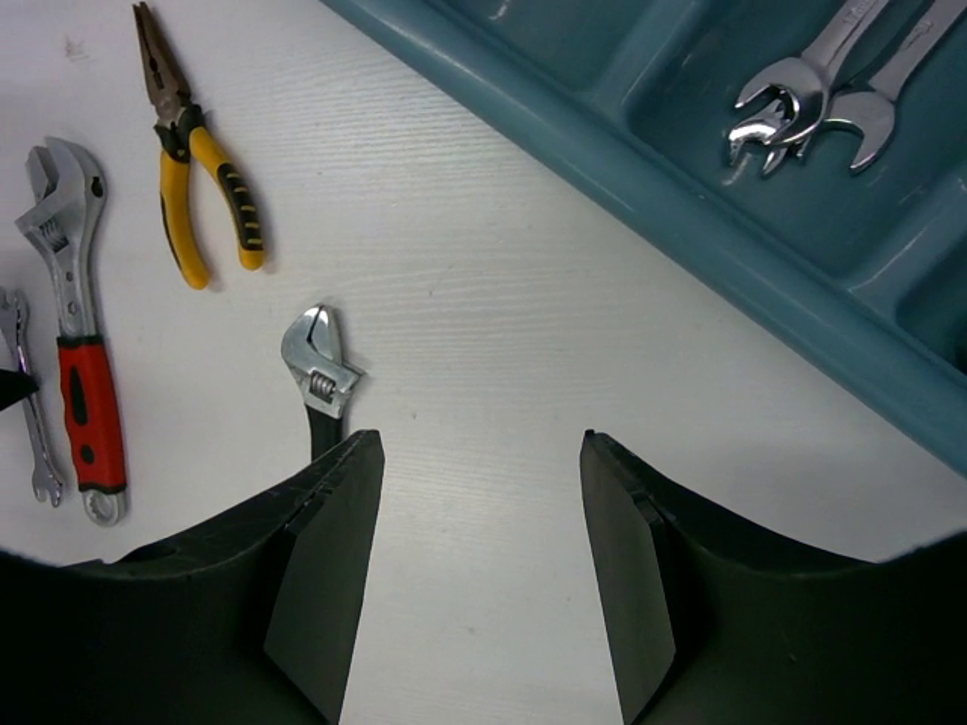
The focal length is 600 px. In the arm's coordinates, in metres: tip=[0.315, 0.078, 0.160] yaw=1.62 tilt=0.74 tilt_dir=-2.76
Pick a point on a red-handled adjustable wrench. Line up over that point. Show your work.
Red-handled adjustable wrench: pixel (58, 225)
Where the gripper would land: (573, 352)
Gap right in the picture ≈ -0.319 m
Gap up in the picture ≈ 0.071 m
Picture right, in the arm's axes = (cos(yaw), sin(yaw)) = (cos(1.62), sin(1.62)) = (-0.049, 0.999)
Picture up, in the arm's axes = (-sin(yaw), cos(yaw)) = (-0.999, -0.049)
Move = gap right · picture right + gap up · picture up = -0.319 · (-0.049, 0.999) + 0.071 · (-0.999, -0.049) = (-0.055, -0.322) m
Goal = tip + move = (0.315, 0.078) + (-0.055, -0.322) = (0.260, -0.244) m
Distance to move = √((-0.055)² + (-0.322)²) = 0.327 m
Already lined up (within 0.02 m)? 0.327 ≥ 0.02, so no
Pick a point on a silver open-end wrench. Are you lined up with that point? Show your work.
Silver open-end wrench: pixel (49, 482)
Where the gripper would land: (573, 352)
Gap right in the picture ≈ -0.373 m
Gap up in the picture ≈ -0.107 m
Picture right, in the arm's axes = (cos(yaw), sin(yaw)) = (cos(1.62), sin(1.62)) = (-0.049, 0.999)
Picture up, in the arm's axes = (-sin(yaw), cos(yaw)) = (-0.999, -0.049)
Move = gap right · picture right + gap up · picture up = -0.373 · (-0.049, 0.999) + (-0.107) · (-0.999, -0.049) = (0.125, -0.367) m
Goal = tip + move = (0.315, 0.078) + (0.125, -0.367) = (0.440, -0.289) m
Distance to move = √(0.125² + (-0.367)²) = 0.388 m
Lined up (within 0.02 m)? 0.388 ≥ 0.02, so no
